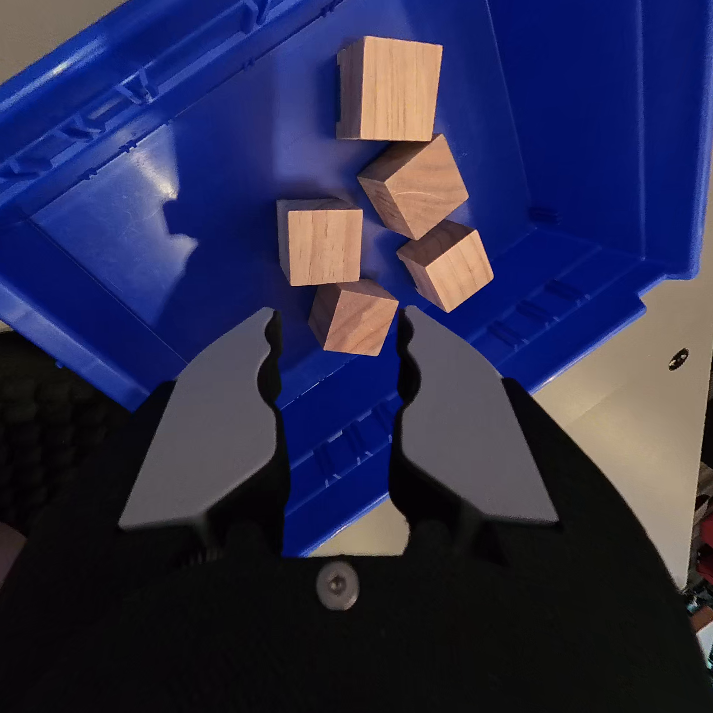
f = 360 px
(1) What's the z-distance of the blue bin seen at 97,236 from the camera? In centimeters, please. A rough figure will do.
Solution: That's 18 centimeters.
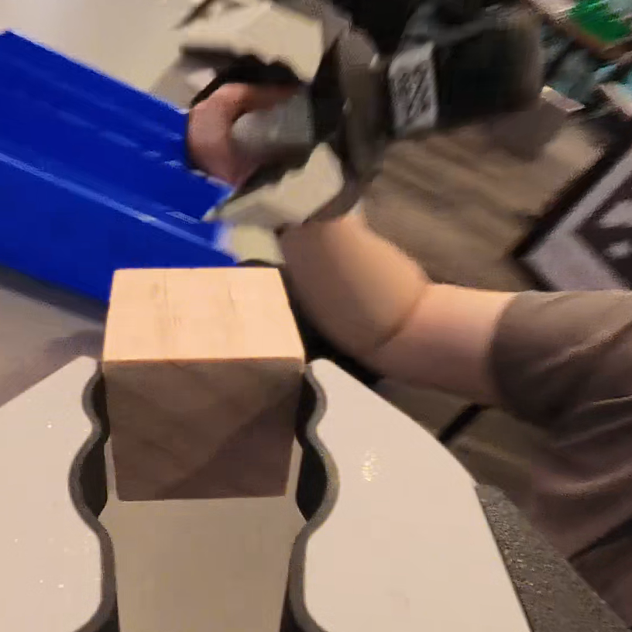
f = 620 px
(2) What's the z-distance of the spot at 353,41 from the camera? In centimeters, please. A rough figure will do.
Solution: That's 36 centimeters.
